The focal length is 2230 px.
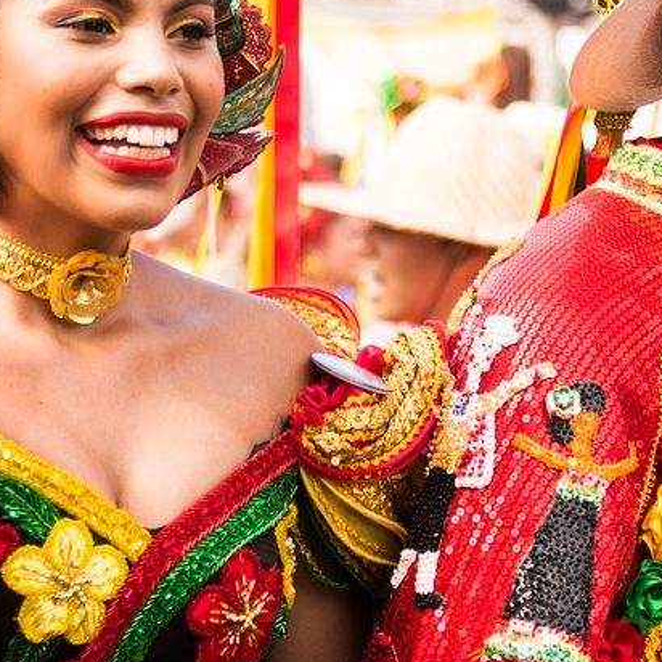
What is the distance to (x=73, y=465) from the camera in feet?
7.56

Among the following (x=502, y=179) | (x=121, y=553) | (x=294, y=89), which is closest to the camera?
(x=121, y=553)

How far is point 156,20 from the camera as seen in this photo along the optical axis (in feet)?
7.63

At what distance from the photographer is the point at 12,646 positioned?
2.26 m

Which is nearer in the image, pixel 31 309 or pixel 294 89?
pixel 31 309

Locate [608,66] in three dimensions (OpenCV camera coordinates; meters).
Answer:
(0.36, -0.34, 2.84)

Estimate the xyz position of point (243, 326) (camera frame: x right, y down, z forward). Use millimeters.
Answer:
(-100, -5, 2553)

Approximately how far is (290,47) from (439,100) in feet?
5.76

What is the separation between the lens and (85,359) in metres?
2.40

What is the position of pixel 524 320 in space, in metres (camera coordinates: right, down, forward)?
(0.22, -0.01, 2.55)

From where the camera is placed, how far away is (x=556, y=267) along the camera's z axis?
2.60m

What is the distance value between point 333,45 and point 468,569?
633cm

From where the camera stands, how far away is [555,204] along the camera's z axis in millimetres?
3127

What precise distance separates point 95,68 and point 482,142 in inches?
93.7

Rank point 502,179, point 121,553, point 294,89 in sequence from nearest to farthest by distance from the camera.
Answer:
1. point 121,553
2. point 294,89
3. point 502,179

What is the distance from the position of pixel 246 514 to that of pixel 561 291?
464 millimetres

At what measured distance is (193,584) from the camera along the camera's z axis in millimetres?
2321

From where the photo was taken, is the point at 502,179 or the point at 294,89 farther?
the point at 502,179

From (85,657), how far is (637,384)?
2.27 ft

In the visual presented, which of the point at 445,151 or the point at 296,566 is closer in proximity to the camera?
the point at 296,566

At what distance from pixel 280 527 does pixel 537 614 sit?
30cm

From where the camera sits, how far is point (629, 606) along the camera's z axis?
249 cm

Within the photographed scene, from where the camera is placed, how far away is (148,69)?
228cm
